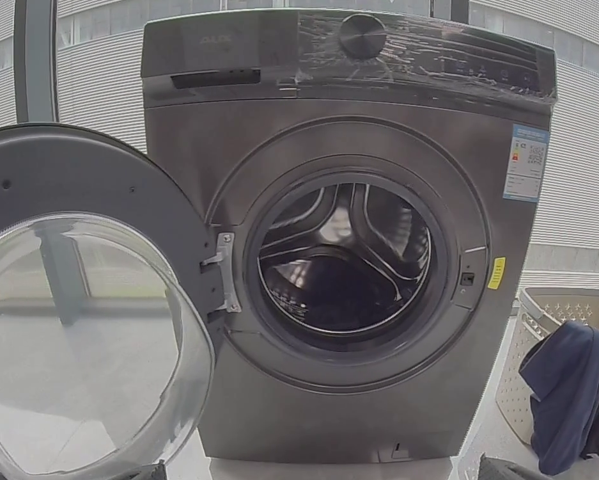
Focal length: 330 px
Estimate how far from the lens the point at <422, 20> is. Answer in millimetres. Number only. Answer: 393
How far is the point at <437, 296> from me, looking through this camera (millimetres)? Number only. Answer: 505
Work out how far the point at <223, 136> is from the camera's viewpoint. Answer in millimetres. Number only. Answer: 446
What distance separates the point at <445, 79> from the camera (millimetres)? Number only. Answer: 401
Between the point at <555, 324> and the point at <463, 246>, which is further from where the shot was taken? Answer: point at <555, 324>
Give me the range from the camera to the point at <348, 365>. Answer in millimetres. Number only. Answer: 547
